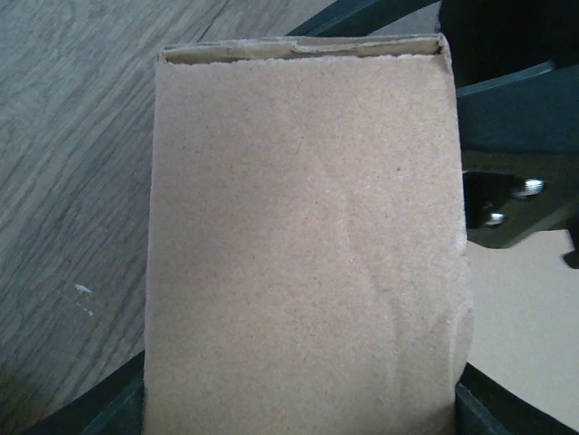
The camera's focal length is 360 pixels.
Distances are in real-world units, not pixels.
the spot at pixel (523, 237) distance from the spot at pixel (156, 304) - 108 millimetres
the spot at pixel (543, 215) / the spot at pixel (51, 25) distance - 334 millimetres
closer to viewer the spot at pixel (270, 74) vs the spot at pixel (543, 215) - the spot at pixel (270, 74)
